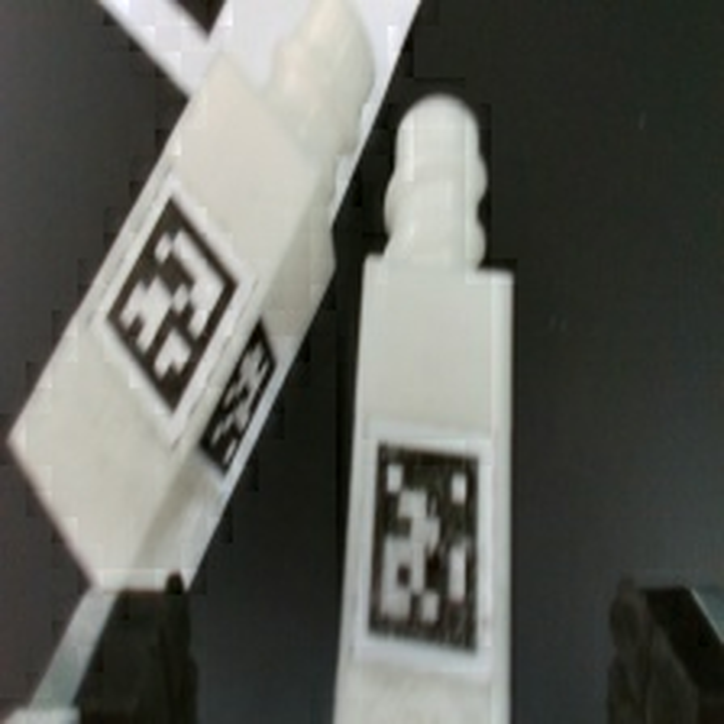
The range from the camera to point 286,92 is 4.5 in.
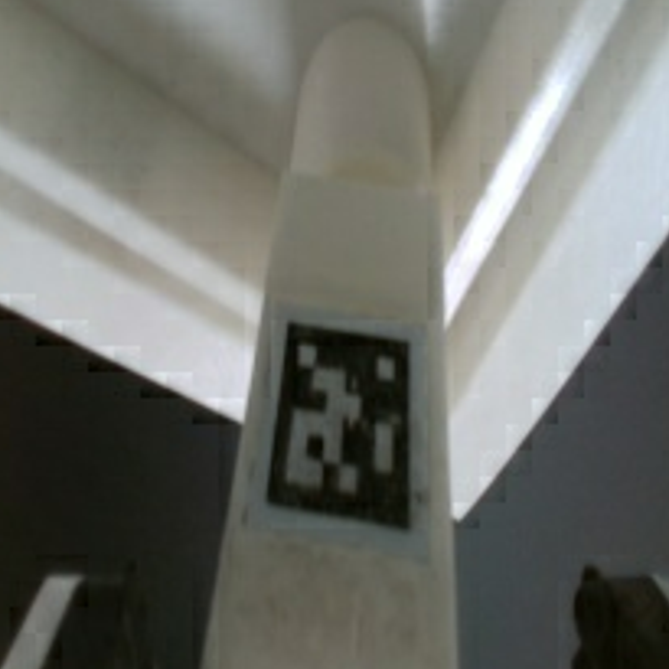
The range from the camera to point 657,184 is 3.9 in.
